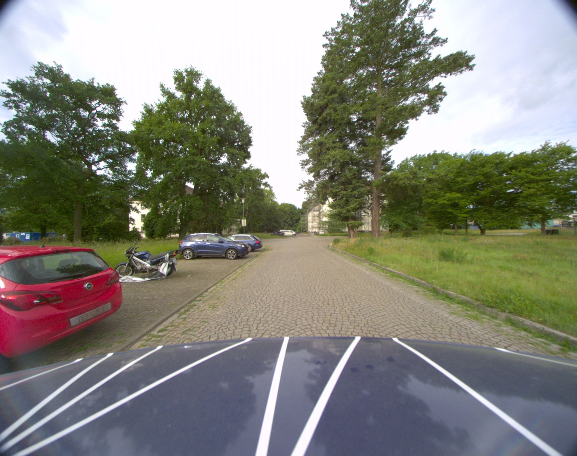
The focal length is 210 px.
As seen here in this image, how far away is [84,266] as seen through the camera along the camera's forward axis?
3.44 m

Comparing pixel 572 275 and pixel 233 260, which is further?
pixel 233 260

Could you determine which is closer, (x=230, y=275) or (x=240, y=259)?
(x=230, y=275)

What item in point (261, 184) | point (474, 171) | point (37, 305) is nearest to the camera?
point (37, 305)

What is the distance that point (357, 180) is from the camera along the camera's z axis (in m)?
25.0

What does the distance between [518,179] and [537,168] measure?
1684mm

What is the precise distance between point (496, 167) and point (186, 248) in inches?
1383

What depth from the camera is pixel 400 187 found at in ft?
67.4

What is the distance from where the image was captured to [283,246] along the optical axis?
2285cm

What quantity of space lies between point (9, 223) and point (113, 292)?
49.8m

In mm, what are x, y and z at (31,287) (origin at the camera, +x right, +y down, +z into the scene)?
(-3349, 778, 2710)

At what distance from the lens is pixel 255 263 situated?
11.9 meters

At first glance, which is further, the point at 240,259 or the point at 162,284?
the point at 240,259

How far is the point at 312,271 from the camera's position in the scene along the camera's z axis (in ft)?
28.6

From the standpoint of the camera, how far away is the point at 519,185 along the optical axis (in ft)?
73.1

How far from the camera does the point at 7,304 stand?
236cm

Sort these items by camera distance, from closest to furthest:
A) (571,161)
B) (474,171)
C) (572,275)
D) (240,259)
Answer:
(572,275)
(240,259)
(571,161)
(474,171)

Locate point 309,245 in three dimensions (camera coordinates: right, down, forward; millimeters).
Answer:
(2332, 1969, 23911)

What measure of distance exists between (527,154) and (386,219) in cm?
1655

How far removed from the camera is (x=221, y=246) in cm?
1244

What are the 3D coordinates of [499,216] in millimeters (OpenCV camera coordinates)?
(25660, -1370, 25964)

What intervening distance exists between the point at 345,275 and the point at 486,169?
28.1 meters

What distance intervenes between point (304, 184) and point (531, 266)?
925 inches
